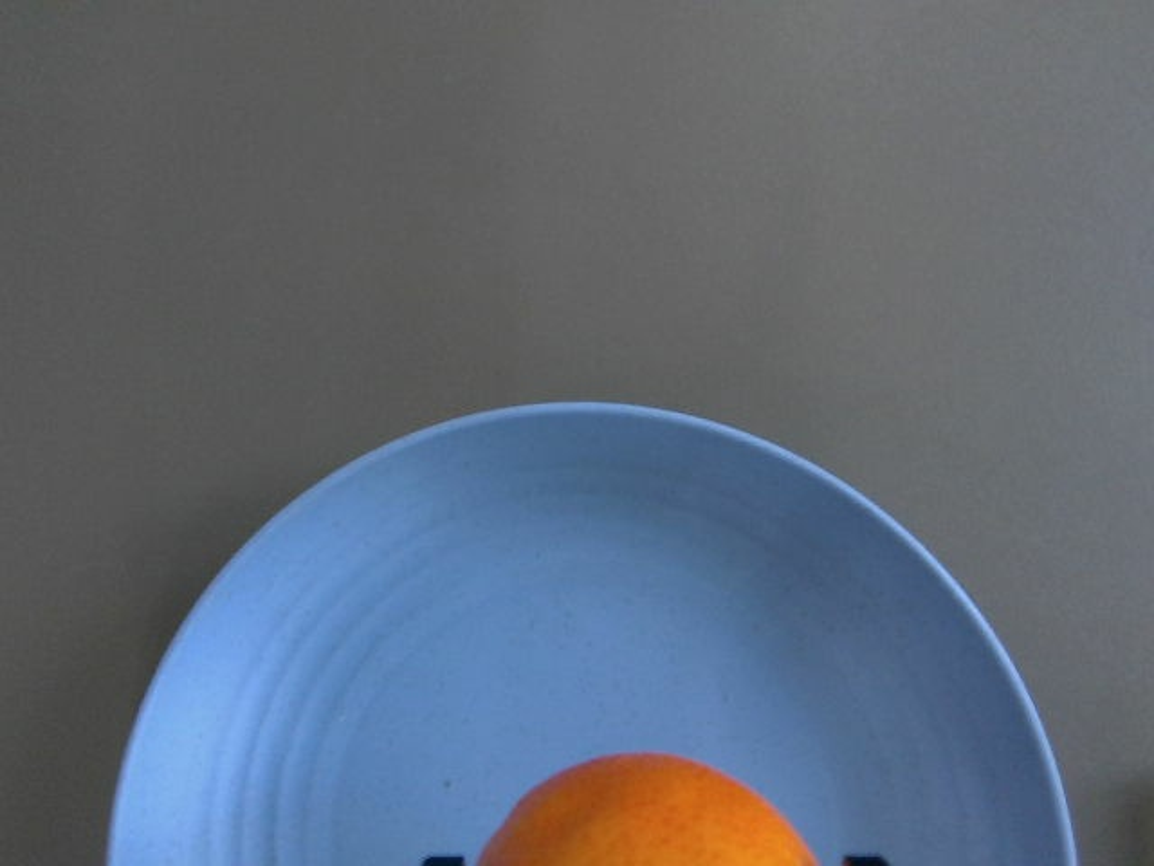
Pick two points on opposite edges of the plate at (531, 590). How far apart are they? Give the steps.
True size ≈ 19.3 cm
Edge pixels: (177, 635), (992, 635)
Apparent size = 992 − 177 = 815 px
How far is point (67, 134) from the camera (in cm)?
25.6
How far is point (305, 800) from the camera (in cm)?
21.8
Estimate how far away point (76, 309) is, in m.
0.249
